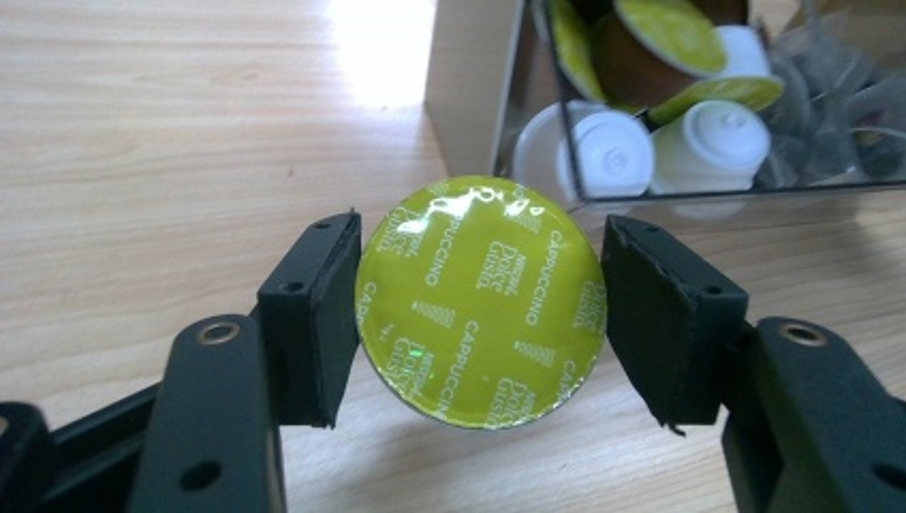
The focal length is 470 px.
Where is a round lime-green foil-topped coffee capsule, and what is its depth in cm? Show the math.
Pixel: (481, 293)
Endpoints: (480, 178), (480, 428)
Size in pixels = 428 - 178 = 250 px
Real size: about 4.7 cm
Distance from the camera = focal length * real size / size in pixels = 470 * 4.7 / 250 = 8.8 cm
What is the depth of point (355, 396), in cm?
17.2
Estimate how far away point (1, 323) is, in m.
0.168
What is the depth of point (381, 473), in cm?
15.8
